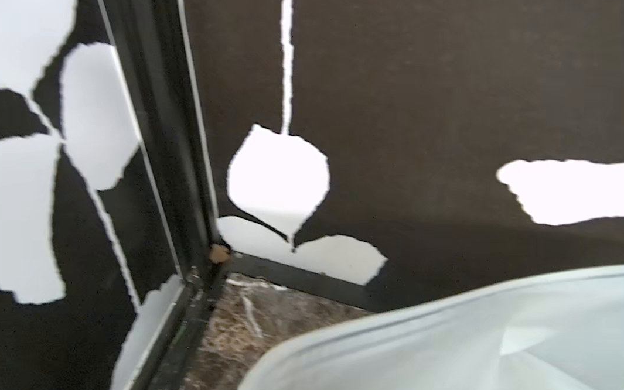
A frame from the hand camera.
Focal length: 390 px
What's the z-distance of the spot at pixel x=301, y=17 from the camera (cm)?
Answer:
About 21.6 cm.
Looking at this photo, what's the depth of the spot at pixel x=293, y=117 (cm)?
Answer:
About 25.6 cm.
How long would a straight line from the spot at pixel x=605, y=176 to the spot at pixel x=272, y=176 be (cm)?
Answer:
About 19.3 cm.
What's the spatial distance between the spot at pixel x=418, y=158 and the spot at pixel x=301, y=17 (cm)?
Answer:
About 10.5 cm.
Next: the spot at pixel x=436, y=256 or the spot at pixel x=605, y=176, which is closer to the camera?
Answer:
The spot at pixel x=605, y=176.
Find which of the spot at pixel x=272, y=176 and the spot at pixel x=480, y=90 lies farther from the camera.
Answer:
The spot at pixel x=272, y=176.
How far into the scene is the spot at pixel x=418, y=158, counting from the camera (cm)?
Answer:
About 25.4 cm.
